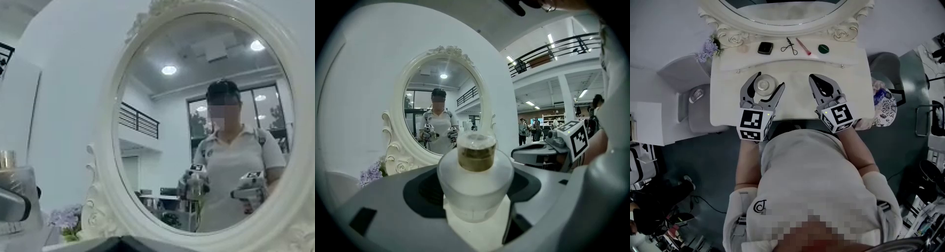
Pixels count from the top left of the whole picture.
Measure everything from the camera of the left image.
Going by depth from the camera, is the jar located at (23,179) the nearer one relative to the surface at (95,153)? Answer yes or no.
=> yes
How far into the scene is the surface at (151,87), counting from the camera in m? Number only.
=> 0.504
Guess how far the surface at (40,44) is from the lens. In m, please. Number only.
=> 1.443
